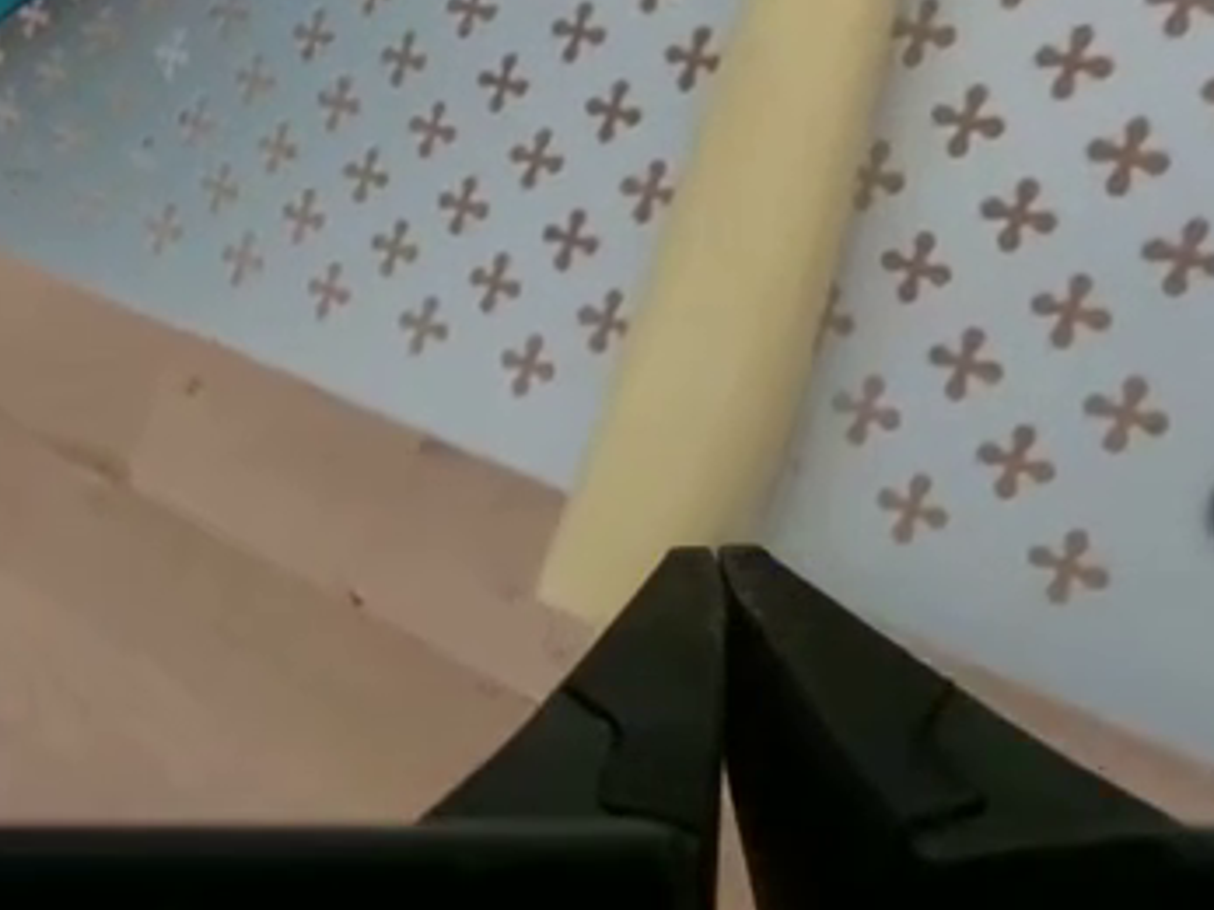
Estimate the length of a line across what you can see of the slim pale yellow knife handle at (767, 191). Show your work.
Physical size ≈ 1.8 cm
Edge pixels: (688, 165), (847, 219)
Size in pixels = √((847 − 688)² + (219 − 165)²) = 168 px
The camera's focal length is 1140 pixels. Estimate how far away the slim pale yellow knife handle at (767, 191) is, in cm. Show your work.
Depth = focal length × physical size / size in pixels = 1140 × 1.8 / 168 = 12.2 cm
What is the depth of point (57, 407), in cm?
36.7
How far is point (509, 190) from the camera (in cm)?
14.1
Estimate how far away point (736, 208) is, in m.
0.117
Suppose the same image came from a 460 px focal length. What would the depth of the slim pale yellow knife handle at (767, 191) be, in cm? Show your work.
Depth = focal length × physical size / size in pixels = 460 × 1.8 / 168 = 4.9 cm
